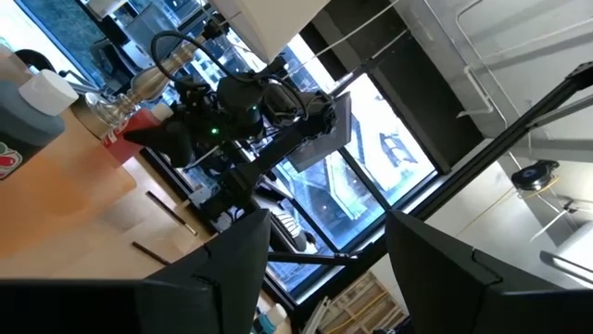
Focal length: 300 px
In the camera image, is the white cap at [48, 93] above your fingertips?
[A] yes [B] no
A

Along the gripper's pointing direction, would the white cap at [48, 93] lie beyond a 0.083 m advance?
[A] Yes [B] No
A

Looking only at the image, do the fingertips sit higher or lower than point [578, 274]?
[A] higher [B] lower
A

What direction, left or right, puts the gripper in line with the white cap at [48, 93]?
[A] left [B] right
A

